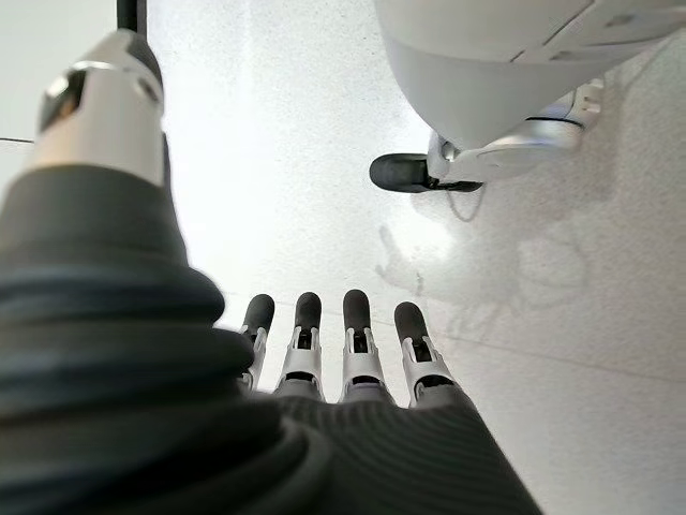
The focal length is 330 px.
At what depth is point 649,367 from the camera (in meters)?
0.58

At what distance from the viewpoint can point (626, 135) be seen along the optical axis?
0.55m

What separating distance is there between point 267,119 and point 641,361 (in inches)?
31.53

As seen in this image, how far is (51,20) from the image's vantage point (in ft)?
1.81

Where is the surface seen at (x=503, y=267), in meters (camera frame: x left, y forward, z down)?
(-0.332, 0.621, 0.052)

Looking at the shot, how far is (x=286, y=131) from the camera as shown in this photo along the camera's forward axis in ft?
2.27

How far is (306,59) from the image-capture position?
664mm

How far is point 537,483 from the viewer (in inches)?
25.68

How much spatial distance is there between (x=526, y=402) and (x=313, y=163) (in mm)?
608

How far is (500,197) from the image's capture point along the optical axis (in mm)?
607

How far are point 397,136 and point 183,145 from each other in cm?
47.0

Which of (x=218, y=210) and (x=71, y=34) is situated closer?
(x=71, y=34)

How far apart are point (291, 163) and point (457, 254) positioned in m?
0.38

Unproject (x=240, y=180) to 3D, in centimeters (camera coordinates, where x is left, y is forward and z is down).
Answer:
(17.5, 73.5, -12.7)

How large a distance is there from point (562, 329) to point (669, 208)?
0.823 feet

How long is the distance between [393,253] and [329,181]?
0.20 metres

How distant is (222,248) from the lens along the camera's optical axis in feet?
2.53

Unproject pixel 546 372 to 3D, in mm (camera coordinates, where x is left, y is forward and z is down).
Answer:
(-408, 625, 242)

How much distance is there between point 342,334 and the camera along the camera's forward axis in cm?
71.4
